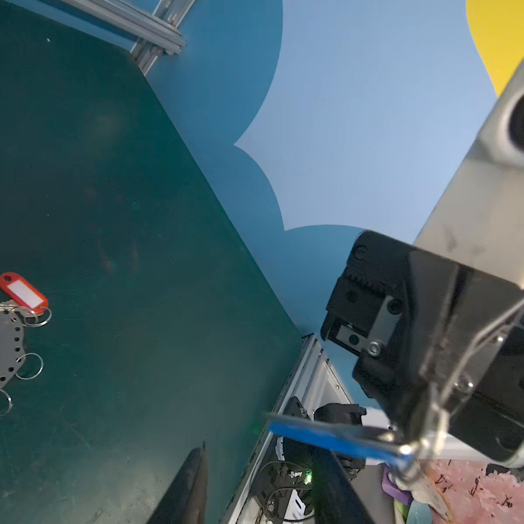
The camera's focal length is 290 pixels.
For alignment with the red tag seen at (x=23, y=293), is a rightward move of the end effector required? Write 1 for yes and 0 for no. 0
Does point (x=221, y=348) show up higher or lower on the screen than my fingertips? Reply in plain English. Point (x=221, y=348) is higher in the shot.
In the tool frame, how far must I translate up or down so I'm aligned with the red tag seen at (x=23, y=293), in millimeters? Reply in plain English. The TCP, moving up or down in the end effector's frame to center on the red tag seen at (x=23, y=293), needs to go 46 mm down.
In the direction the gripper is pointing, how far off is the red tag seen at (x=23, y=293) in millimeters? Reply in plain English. To be level with the red tag seen at (x=23, y=293), the gripper must still advance 203 mm.
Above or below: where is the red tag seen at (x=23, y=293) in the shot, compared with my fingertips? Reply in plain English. The red tag seen at (x=23, y=293) appears above the fingertips in the shot.
